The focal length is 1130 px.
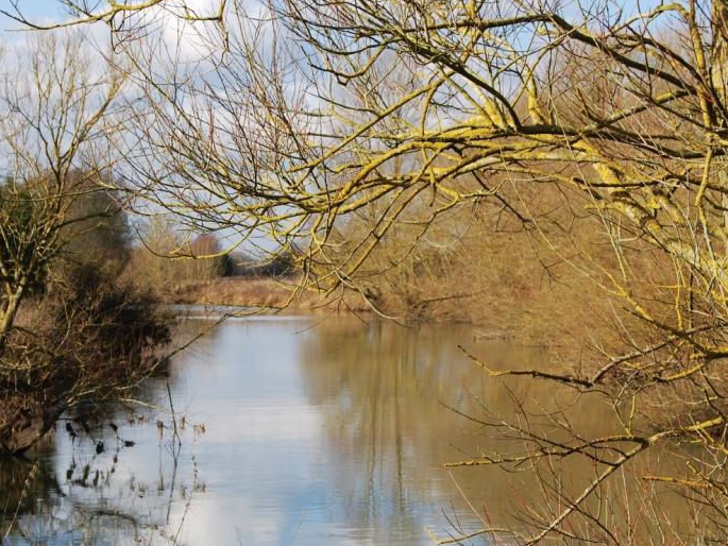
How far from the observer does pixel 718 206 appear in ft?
15.6

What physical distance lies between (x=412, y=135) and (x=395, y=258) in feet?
4.07

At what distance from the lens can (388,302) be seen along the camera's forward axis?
29302 mm

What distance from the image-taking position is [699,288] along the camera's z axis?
4793 millimetres

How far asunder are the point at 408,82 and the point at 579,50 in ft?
3.16

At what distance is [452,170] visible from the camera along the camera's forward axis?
16.9 ft

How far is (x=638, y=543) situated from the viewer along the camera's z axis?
5470mm

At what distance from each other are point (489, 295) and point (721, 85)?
19066mm

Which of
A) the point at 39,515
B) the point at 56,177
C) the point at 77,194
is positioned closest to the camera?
the point at 77,194

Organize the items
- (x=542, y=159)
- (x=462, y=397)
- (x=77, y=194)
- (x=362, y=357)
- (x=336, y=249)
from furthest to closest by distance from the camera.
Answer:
1. (x=362, y=357)
2. (x=462, y=397)
3. (x=77, y=194)
4. (x=336, y=249)
5. (x=542, y=159)

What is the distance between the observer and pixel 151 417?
61.5ft

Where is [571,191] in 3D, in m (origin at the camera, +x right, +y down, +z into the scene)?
(1.63, -0.64, 8.97)

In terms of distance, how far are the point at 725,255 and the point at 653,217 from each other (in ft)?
1.11

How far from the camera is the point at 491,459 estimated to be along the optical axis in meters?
4.94

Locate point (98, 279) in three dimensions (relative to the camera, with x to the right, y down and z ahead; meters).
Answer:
(-5.20, 0.14, 21.94)

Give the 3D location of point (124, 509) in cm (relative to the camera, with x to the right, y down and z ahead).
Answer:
(-267, 264, 1254)

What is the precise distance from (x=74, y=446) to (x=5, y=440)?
1.23 m

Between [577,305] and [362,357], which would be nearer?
[577,305]

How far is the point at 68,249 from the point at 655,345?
16424 mm

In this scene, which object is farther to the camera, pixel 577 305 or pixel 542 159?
pixel 577 305

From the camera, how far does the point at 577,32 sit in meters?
4.50

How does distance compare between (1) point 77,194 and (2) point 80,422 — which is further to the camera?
(2) point 80,422

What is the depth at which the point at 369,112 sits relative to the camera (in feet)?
17.8
